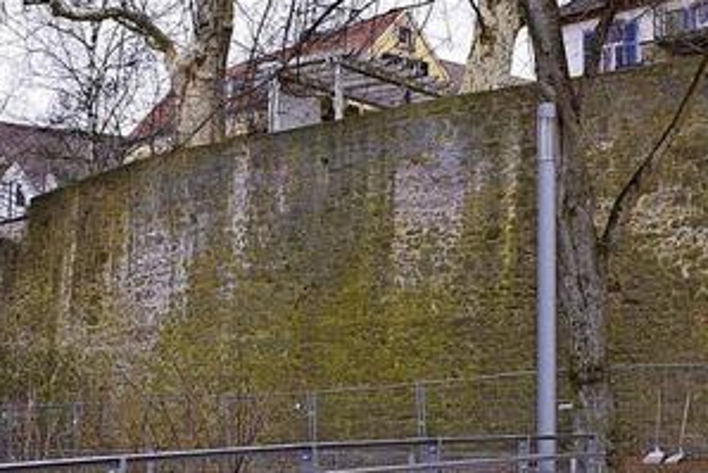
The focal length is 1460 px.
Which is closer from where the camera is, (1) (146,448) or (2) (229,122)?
(1) (146,448)

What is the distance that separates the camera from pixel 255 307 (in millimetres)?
23473

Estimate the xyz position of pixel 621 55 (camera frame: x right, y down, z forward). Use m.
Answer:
(7.10, -4.78, 38.99)

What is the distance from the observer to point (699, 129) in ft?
62.9

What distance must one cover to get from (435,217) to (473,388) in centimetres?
265

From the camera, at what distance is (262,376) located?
2302cm

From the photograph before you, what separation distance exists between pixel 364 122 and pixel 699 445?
754cm

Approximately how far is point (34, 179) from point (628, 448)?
39.6 m

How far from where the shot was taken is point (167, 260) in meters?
25.1

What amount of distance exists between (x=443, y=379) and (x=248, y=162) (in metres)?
5.56

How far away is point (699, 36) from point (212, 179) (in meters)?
8.67

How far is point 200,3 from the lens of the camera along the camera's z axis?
14891 mm

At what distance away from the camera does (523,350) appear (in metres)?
20.0

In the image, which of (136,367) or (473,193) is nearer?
(473,193)

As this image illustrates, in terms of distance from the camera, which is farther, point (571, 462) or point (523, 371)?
point (523, 371)

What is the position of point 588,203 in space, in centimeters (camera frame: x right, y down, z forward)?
(228, -32, 1426)

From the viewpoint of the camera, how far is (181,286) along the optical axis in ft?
81.4

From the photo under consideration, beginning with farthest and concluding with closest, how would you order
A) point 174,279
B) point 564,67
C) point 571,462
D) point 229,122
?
point 229,122
point 174,279
point 564,67
point 571,462

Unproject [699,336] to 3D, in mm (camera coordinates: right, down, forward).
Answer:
(4440, 1282, 18701)

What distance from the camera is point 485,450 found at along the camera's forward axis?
18741 mm

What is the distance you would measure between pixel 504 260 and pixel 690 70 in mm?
3607

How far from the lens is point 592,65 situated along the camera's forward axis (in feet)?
52.2

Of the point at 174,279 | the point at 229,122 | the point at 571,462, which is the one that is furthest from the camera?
the point at 229,122
